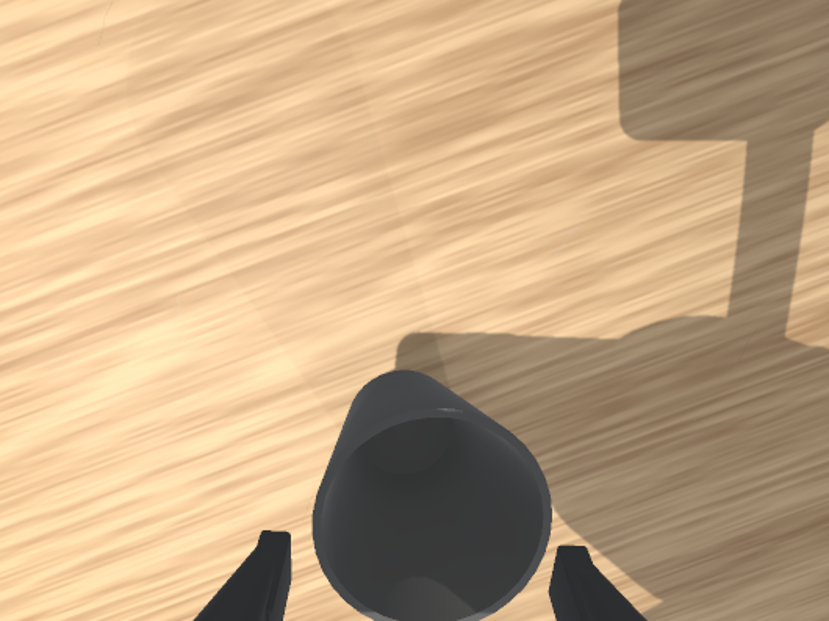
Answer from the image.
Query: Move the jaws to point at the surface at (171,265): how far each way? Round it.
Result: left: 11 centimetres, up: 1 centimetre
Query: How far left or right of the fingertips is the surface at (121,293)? Round it.
Result: left: 13 centimetres
Query: is the surface at (315,24) more right than the gripper fingers
(yes/no)
Result: no
Query: For this image, determine the depth of the cup seen at (427,507). Round it.
Result: roughly 29 centimetres
Query: gripper pushed 7.9 centimetres where it points... still short of the surface at (171,265)? (yes/no)
Result: yes
